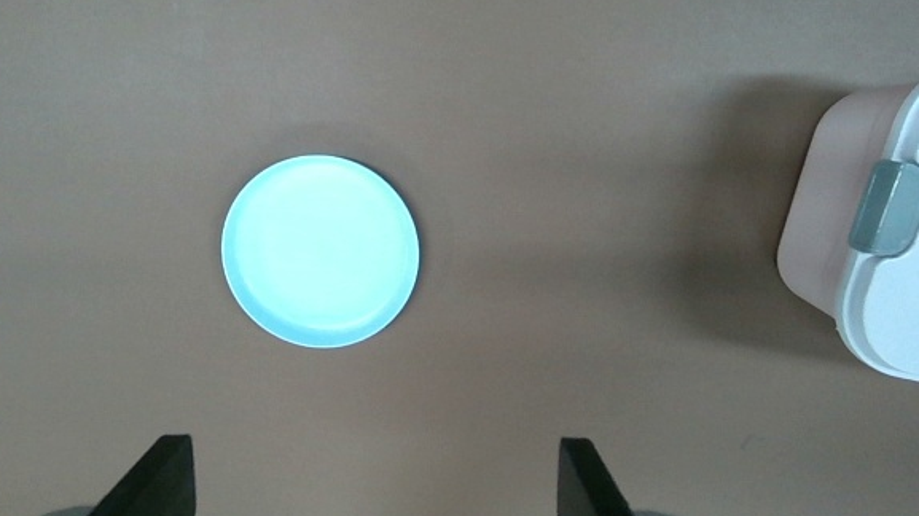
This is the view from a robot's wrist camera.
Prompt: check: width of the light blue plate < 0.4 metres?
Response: Yes

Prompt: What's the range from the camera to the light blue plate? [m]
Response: 0.589 metres

